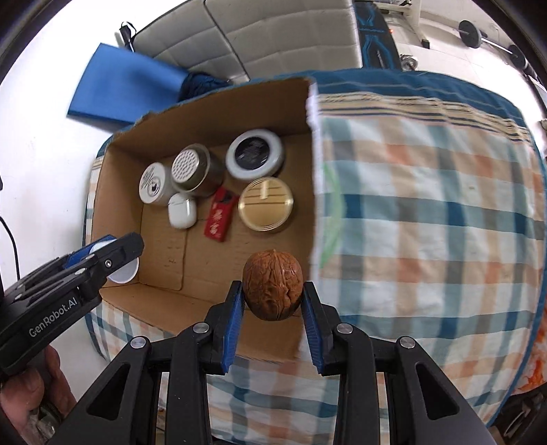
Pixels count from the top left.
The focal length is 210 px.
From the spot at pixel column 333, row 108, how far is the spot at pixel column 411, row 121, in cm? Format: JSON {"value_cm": 10.4}
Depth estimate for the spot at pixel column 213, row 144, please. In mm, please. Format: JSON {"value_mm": 287}
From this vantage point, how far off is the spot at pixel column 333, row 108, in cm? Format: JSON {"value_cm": 24.1}
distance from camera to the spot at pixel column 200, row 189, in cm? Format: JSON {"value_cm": 25.8}
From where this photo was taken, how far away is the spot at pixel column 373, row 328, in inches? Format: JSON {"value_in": 7.9}
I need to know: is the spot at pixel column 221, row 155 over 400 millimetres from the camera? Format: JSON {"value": false}
